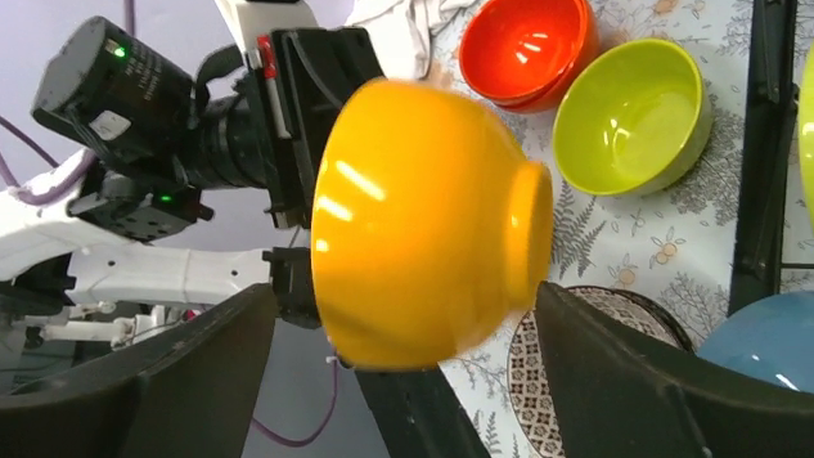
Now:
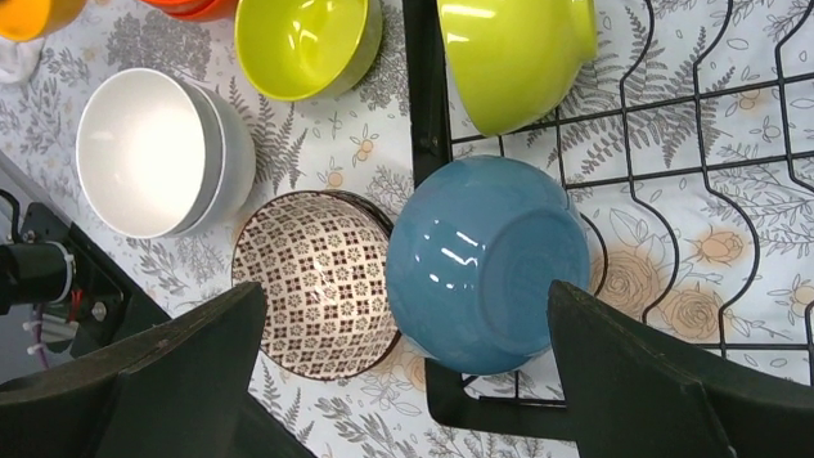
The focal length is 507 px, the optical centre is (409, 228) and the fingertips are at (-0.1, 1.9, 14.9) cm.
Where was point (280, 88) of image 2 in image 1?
[587, 180]
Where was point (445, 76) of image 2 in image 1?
[785, 192]
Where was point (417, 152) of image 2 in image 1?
[737, 272]
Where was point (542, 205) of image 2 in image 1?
out of view
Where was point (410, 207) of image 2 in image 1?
[724, 334]
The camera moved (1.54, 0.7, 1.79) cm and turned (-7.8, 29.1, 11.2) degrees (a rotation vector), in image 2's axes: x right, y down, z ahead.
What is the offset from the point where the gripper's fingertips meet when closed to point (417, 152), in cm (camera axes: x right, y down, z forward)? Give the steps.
Same point in image 1: (737, 272)
Lens distortion: small, but the point shifts too little to triangulate reliably
Depth by eye ≈ 27.6 cm
Right of the camera = (x - centre x) * depth / focal length = (417 - 409) * 27.6 / 507 = 0.4 cm
Down from the camera = (y - centre y) * depth / focal length = (152 - 228) * 27.6 / 507 = -4.1 cm
From the fingertips = (right, down, depth) - fingertips = (0.4, -4.1, 27.6) - (-0.1, 1.9, 14.9) = (0.5, -6.0, 12.7) cm
Is that point where the fingertips would close? no
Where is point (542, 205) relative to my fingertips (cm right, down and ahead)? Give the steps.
Same point in image 1: out of view, so can't triangulate
Depth by eye ≈ 23.3 cm
Right of the camera = (x - centre x) * depth / focal length = (542 - 409) * 23.3 / 507 = 6.1 cm
Down from the camera = (y - centre y) * depth / focal length = (205 - 228) * 23.3 / 507 = -1.1 cm
From the fingertips = (right, down, depth) - fingertips = (6.1, -1.1, 23.3) - (-0.1, 1.9, 14.9) = (6.2, -3.0, 8.4) cm
Is that point where the fingertips would close? no
